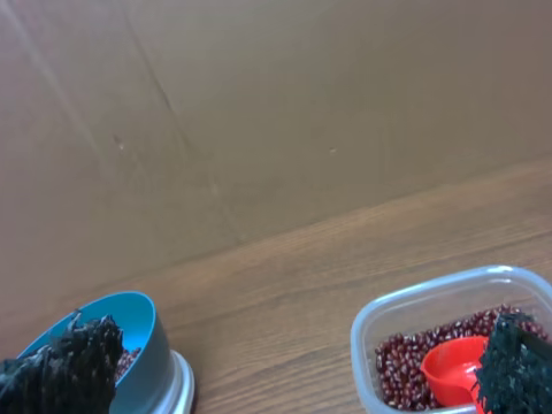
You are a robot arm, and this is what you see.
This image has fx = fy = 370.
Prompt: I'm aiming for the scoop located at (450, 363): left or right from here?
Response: For the scoop located at (450, 363), it's right.

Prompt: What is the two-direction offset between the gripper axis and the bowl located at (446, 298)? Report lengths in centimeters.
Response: Go 11.8 cm right and 13.4 cm down.

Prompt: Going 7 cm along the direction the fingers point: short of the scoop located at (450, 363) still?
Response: yep

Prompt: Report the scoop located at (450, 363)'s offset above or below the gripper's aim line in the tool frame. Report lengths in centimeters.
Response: Go 16.5 cm down.

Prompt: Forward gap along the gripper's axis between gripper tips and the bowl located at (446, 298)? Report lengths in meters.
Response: The bowl located at (446, 298): 0.186 m.

